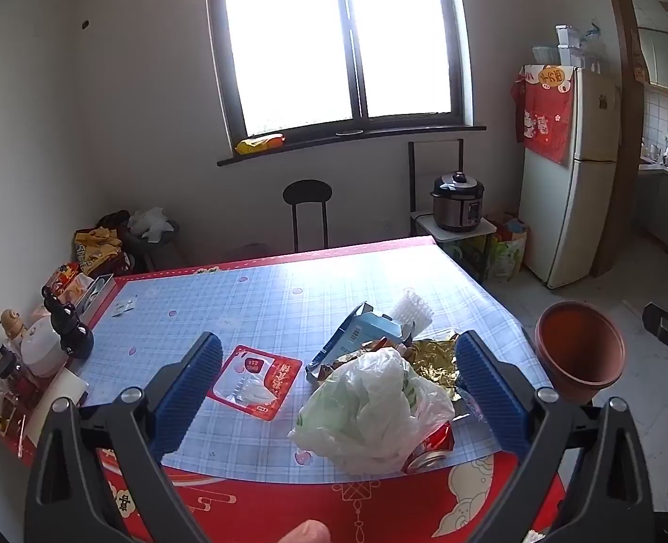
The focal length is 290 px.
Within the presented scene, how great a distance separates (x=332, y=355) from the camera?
1.612 feet

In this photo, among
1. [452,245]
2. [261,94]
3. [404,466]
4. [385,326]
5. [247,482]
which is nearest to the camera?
[404,466]

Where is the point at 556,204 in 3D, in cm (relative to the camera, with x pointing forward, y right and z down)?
(128.0, 127.7, -36.4)

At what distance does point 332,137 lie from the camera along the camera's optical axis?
1.38 m

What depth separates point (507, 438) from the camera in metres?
0.07

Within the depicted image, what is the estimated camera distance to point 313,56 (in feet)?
4.12

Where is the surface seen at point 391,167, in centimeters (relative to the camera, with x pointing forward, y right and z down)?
(153.8, 32.0, -58.1)

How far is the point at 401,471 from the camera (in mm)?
331

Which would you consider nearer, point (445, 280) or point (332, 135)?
point (445, 280)

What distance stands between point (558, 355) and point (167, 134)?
72.82 inches

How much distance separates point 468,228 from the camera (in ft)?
4.54

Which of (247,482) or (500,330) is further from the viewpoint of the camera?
(500,330)

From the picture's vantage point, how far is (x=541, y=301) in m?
1.44

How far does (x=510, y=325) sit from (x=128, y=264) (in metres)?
1.39

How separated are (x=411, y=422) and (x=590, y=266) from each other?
6.780 ft

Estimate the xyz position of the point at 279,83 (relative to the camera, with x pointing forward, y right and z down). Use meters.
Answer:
(1.311, -0.302, -1.002)

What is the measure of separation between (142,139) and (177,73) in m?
0.40

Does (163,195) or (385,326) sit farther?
(163,195)

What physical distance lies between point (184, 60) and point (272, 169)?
0.78 meters

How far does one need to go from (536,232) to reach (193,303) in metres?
1.88

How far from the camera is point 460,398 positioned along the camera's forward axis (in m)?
0.38

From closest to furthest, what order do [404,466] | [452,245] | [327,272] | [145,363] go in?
1. [404,466]
2. [145,363]
3. [327,272]
4. [452,245]

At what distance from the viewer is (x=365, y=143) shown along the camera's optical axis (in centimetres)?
144.1
